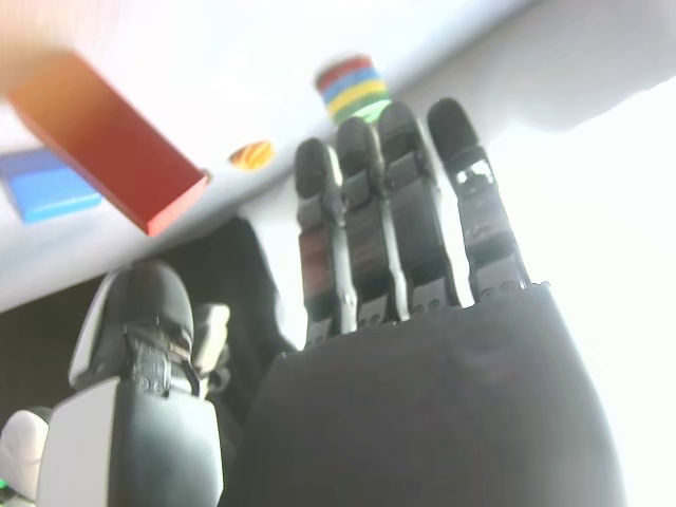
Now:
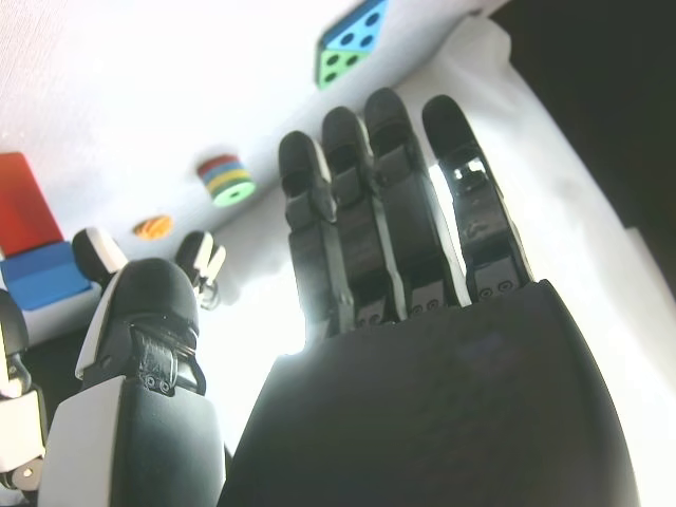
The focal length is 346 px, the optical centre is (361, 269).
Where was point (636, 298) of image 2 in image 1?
out of view
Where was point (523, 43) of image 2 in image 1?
out of view
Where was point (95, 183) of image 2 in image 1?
[190, 101]
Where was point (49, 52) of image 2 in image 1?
out of view
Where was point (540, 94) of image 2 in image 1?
out of view
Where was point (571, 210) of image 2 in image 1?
out of view
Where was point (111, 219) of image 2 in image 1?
[207, 147]
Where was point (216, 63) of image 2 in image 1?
out of view
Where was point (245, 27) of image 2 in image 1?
out of view
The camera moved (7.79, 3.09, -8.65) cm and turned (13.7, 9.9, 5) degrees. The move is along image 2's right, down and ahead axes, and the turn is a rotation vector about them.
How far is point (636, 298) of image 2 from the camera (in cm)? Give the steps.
In image 1: out of view, so can't triangulate
Estimated depth ≈ 34.4 cm
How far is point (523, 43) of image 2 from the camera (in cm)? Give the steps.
In image 1: out of view, so can't triangulate
Estimated depth ≈ 35.8 cm
